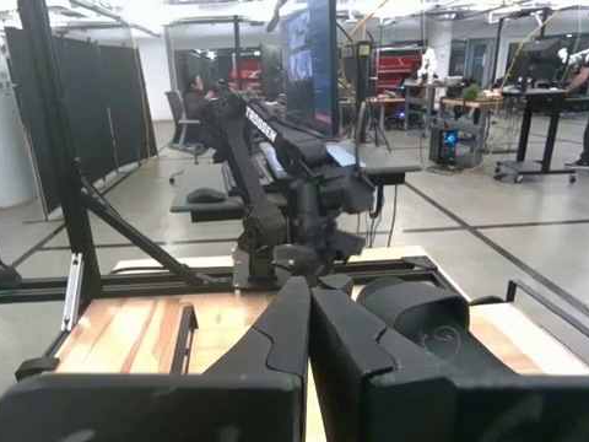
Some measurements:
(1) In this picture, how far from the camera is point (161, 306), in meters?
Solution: about 0.787 m
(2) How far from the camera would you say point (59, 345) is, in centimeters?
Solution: about 66.8 cm
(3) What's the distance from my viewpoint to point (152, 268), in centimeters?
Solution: about 91.2 cm
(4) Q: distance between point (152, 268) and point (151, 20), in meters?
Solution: about 4.279 m
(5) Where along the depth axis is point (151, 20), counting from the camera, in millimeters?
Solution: about 4281 mm
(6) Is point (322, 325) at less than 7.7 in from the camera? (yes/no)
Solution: yes
